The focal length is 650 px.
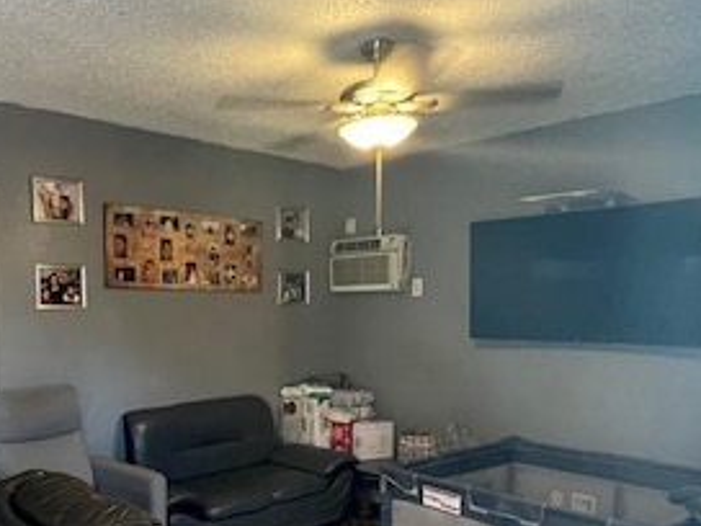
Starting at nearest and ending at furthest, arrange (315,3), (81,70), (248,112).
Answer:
(315,3) < (81,70) < (248,112)

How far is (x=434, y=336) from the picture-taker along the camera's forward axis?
15.0ft

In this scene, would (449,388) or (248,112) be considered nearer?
(248,112)

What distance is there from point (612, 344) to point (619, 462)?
0.63m

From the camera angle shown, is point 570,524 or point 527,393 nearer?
point 570,524

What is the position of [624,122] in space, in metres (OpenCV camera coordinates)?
(1.40, -0.70, 3.97)

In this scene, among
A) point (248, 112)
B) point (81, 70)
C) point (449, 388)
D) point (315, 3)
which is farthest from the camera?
point (449, 388)

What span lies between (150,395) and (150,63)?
202 centimetres

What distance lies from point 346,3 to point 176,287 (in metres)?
2.22

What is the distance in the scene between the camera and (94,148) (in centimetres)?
370

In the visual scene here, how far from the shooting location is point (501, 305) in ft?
13.6

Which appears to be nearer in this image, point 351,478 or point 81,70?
point 81,70

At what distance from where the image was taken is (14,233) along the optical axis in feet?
10.9

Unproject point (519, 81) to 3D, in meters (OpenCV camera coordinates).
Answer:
(0.74, -0.83, 3.46)

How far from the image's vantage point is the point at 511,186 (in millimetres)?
4311

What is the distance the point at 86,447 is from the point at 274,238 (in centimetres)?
204

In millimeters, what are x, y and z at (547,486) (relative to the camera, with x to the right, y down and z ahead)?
(1061, 1286, 3800)

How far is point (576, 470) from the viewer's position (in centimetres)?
373

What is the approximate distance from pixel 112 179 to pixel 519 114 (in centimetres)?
236

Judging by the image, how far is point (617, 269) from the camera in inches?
147

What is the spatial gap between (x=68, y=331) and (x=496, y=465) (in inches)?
101

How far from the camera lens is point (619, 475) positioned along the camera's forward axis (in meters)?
3.59

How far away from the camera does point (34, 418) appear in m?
3.09
